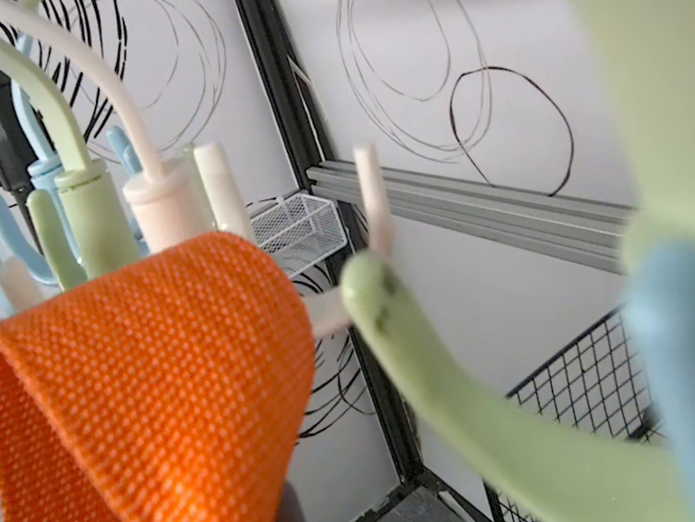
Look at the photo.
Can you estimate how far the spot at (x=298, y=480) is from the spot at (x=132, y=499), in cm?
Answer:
83.5cm
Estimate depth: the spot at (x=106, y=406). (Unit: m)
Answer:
0.073m
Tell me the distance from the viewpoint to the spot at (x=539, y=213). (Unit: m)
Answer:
0.504m
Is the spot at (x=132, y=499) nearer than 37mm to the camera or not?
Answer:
No
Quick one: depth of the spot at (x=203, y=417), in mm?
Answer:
76mm
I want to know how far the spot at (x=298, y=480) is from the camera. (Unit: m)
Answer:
0.870m
